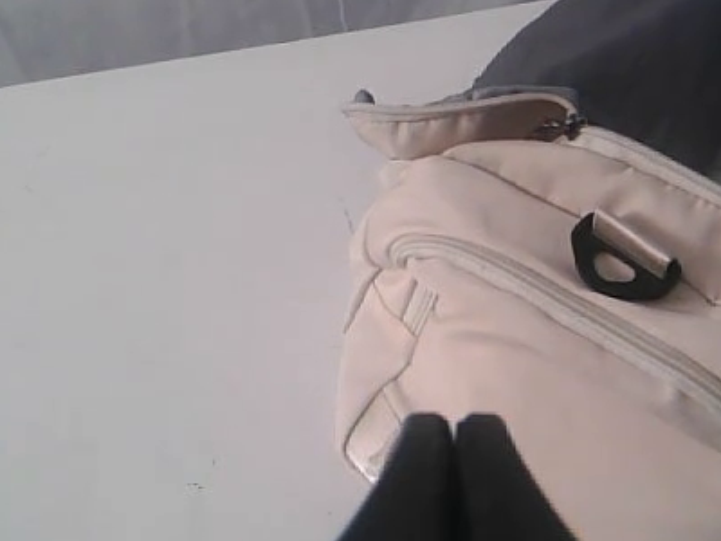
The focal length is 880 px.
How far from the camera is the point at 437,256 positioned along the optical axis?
0.382 m

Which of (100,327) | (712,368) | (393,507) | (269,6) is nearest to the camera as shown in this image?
(393,507)

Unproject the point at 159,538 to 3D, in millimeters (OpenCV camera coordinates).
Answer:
(-108, 145, 502)

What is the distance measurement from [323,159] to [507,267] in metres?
0.387

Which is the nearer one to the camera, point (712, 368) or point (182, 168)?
point (712, 368)

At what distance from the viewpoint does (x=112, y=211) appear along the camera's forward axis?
704mm

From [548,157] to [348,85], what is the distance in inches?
17.46

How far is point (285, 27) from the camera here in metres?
0.880

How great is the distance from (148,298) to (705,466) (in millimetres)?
396

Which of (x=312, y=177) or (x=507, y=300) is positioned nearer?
(x=507, y=300)

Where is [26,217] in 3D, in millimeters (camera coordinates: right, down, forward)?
(-254, -41, 709)

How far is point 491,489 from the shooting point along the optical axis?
0.093 m

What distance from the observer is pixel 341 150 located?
73.2 cm

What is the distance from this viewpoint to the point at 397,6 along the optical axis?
0.887 metres

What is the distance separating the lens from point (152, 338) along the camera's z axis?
1.989ft

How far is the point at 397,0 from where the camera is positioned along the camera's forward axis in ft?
2.895

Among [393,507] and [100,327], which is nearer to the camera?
[393,507]

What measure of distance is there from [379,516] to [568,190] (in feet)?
1.010

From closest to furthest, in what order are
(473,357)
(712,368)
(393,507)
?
(393,507) → (712,368) → (473,357)

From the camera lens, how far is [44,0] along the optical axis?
0.827 metres

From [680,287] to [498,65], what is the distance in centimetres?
22.3

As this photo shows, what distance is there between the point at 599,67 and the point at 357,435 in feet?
0.809

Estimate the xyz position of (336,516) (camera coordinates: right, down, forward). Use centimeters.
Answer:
(-1.3, 13.5, 49.7)
